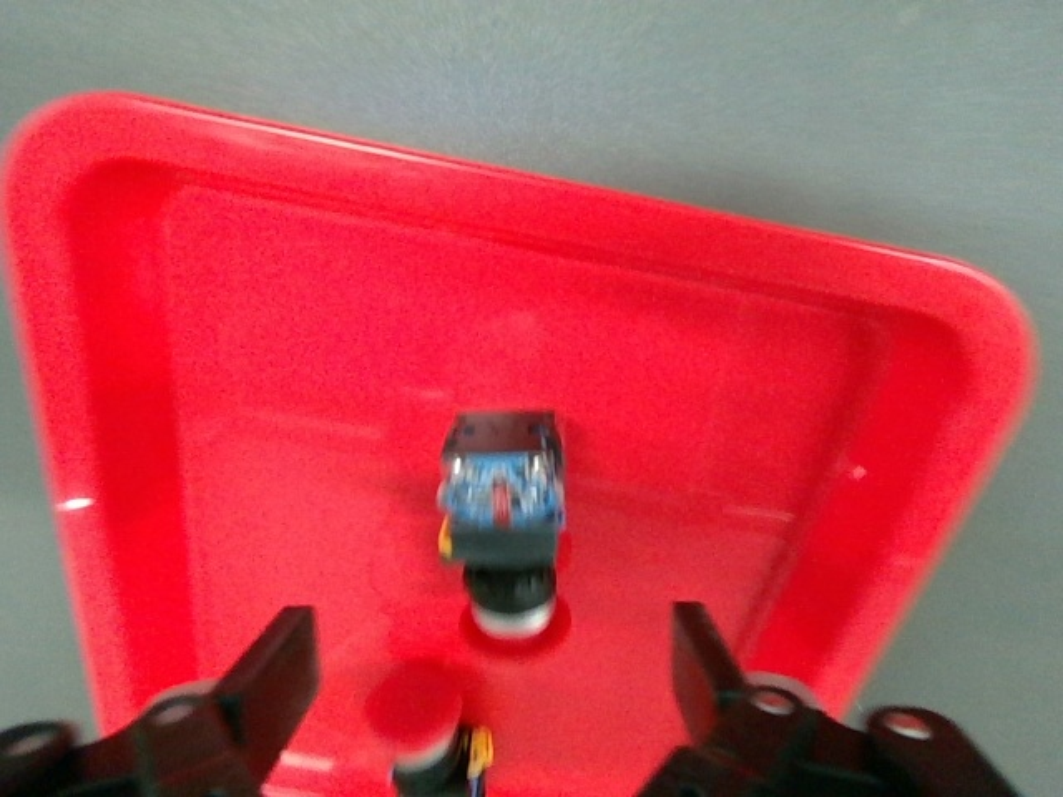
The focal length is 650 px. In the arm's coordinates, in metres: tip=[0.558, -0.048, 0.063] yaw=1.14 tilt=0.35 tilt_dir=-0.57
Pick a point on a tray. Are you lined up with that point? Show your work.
Tray: at (268, 308)
Going straight down, the gripper lands at: (504, 584)
Gap right in the image ≈ -0.072 m
Gap up in the image ≈ 0.073 m
Image right, in the arm's axes = (cos(yaw), sin(yaw)) = (cos(1.14), sin(1.14)) = (0.418, 0.909)
Image up, in the arm's axes = (-sin(yaw), cos(yaw)) = (-0.909, 0.418)
Move = gap right × image right + gap up × image up = -0.072 × (0.418, 0.909) + 0.073 × (-0.909, 0.418) = (-0.096, -0.035) m
New position = tip + move = (0.558, -0.048) + (-0.096, -0.035) = (0.462, -0.083) m
Length of the move = √((-0.096)² + (-0.035)²) = 0.102 m
Lined up (within 0.02 m)? 0.102 ≥ 0.02, so no
